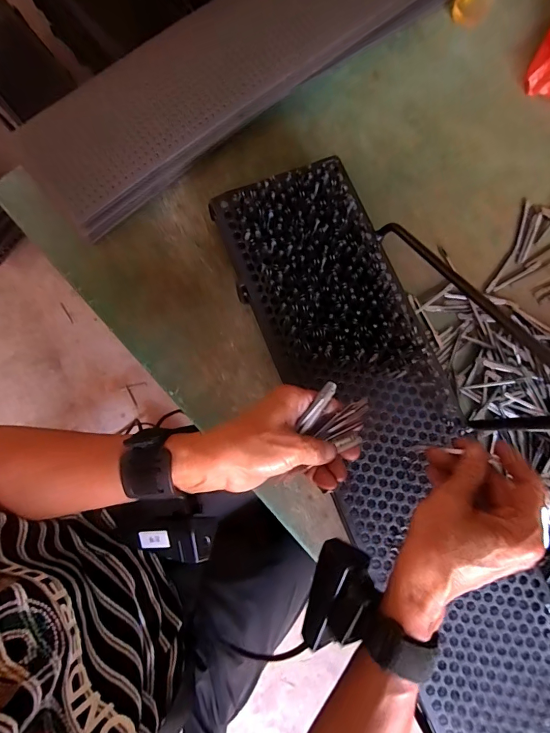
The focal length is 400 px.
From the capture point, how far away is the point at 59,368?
1.038 m

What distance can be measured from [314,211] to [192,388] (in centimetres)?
22.1

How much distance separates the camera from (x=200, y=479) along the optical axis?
0.923ft

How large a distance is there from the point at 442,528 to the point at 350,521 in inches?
4.40

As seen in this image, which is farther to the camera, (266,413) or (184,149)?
(184,149)

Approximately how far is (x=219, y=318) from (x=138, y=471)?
21.8 centimetres

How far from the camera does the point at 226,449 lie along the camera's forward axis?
0.898 feet

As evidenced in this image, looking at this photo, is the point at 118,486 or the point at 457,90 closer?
the point at 118,486

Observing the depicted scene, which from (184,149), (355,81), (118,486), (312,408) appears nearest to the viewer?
(118,486)

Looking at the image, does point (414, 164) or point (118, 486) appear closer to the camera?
point (118, 486)

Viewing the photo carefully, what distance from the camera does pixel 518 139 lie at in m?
0.489

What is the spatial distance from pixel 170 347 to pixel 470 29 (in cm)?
58.0

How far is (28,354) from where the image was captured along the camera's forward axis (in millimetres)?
1032

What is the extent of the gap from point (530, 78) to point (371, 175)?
0.777 ft

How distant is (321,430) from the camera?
33.3cm

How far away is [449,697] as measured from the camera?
336 millimetres

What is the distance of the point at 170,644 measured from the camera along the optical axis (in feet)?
1.227

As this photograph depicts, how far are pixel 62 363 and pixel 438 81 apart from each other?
985 mm

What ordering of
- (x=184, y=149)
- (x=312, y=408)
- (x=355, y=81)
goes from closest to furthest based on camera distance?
1. (x=312, y=408)
2. (x=184, y=149)
3. (x=355, y=81)

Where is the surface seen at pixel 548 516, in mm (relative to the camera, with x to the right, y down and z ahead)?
(277, 152, 402)

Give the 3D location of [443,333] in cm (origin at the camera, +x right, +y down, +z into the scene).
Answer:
(19.2, -3.8, 44.9)

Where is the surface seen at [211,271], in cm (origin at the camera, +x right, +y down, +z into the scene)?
(-7.2, -10.9, 45.8)

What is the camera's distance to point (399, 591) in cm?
26.1
